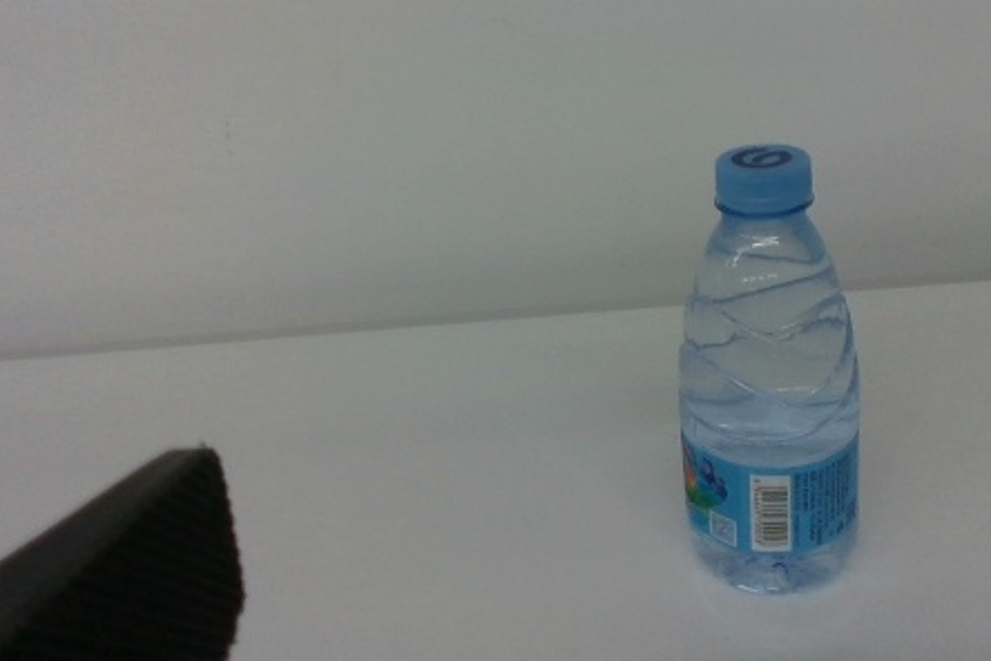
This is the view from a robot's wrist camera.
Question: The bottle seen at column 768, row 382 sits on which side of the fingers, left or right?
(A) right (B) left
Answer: A

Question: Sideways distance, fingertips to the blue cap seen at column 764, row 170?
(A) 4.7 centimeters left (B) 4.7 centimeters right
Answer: B

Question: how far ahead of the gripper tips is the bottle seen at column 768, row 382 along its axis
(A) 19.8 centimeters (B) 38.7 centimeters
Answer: A

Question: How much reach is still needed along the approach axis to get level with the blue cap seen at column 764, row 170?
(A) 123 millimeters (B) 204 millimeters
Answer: B

